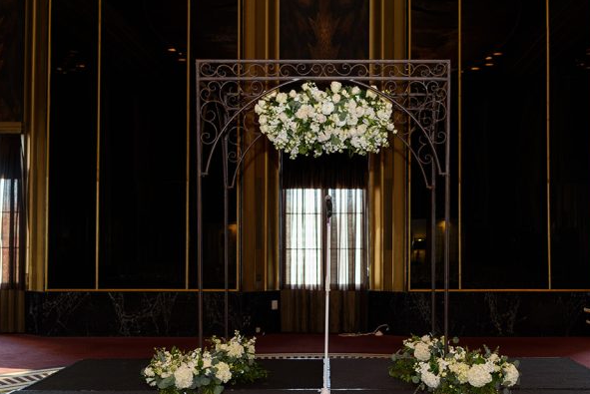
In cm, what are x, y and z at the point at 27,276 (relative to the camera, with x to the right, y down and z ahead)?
(-368, 111, 1098)

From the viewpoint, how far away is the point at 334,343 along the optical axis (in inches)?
382

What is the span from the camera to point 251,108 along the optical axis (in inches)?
404

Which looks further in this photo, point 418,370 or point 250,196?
point 250,196

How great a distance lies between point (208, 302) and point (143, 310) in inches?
37.6

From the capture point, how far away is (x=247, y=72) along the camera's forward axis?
9.72 meters

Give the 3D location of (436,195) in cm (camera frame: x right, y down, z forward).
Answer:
(194, -3, 1056)

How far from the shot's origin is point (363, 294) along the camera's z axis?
35.0 ft

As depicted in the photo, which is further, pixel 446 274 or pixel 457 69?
pixel 457 69

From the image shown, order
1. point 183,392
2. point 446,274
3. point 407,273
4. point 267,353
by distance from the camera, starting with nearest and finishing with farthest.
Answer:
point 183,392, point 446,274, point 267,353, point 407,273

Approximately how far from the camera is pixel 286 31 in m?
10.9

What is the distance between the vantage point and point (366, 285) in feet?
35.0

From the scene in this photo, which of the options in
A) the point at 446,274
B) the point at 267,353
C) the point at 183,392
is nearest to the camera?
the point at 183,392

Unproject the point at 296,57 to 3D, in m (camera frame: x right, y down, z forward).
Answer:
(0.04, -1.90, 10.70)

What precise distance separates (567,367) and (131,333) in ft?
21.2

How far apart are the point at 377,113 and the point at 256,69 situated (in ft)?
17.5

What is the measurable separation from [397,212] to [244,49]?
308 centimetres

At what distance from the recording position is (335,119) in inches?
216

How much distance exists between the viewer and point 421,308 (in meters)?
10.4

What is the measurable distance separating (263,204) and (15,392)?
231 inches

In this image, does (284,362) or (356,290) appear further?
(356,290)

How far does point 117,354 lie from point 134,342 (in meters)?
1.07

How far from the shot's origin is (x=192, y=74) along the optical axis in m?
10.9
